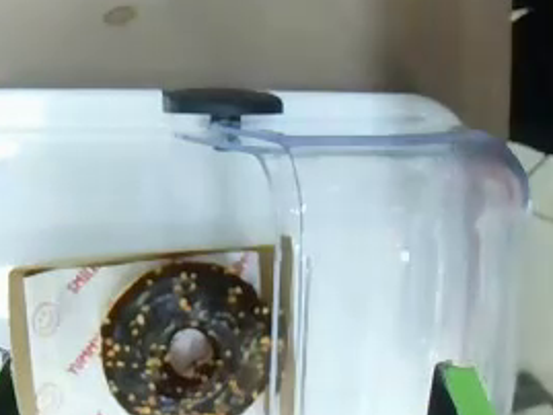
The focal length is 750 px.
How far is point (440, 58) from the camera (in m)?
0.423
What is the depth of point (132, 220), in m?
0.384
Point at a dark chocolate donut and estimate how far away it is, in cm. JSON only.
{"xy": [188, 335], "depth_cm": 38.2}
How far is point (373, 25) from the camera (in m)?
0.412
